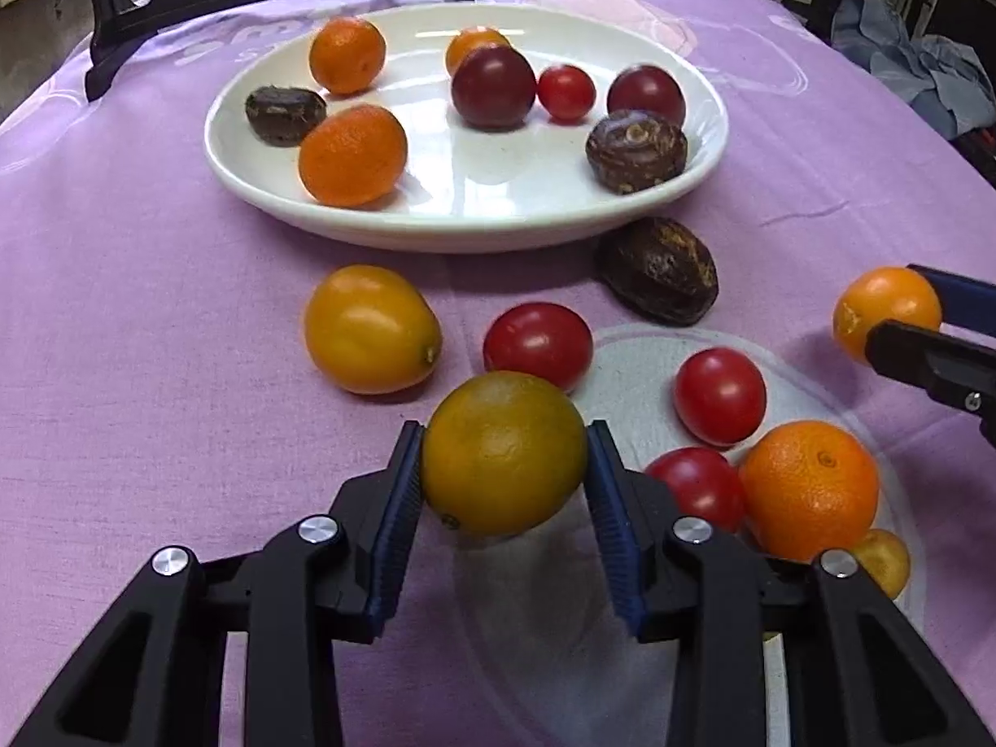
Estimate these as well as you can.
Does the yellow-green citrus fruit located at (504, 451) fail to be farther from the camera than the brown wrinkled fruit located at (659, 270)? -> yes
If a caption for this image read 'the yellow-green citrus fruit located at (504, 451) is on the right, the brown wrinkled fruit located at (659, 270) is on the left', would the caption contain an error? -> yes
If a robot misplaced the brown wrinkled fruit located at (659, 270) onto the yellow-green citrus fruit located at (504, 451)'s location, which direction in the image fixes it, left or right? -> right
